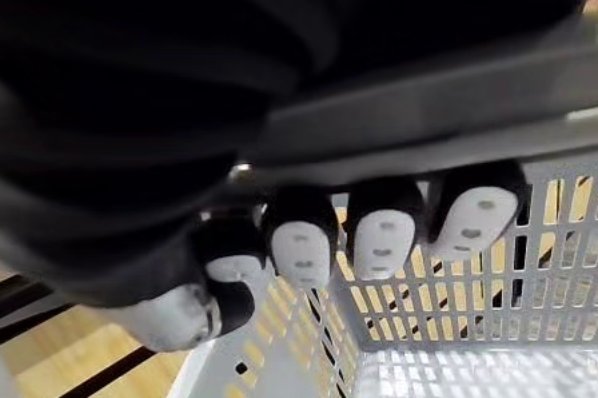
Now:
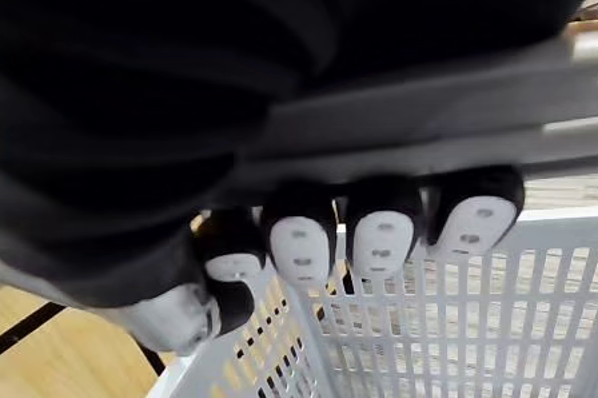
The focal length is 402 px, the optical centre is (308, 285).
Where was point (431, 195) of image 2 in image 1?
on the gripper
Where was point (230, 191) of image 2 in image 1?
on the gripper
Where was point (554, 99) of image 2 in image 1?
on the gripper
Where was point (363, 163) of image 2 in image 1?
on the gripper
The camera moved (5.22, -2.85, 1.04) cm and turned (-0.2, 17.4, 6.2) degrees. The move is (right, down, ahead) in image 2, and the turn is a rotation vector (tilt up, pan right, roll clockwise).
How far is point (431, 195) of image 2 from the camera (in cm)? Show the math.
Match in image 1: it moves with the camera, so can't triangulate
Depth by eye ≈ 8.8 cm
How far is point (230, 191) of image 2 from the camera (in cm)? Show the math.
Match in image 1: it moves with the camera, so can't triangulate
Depth by eye ≈ 9.0 cm
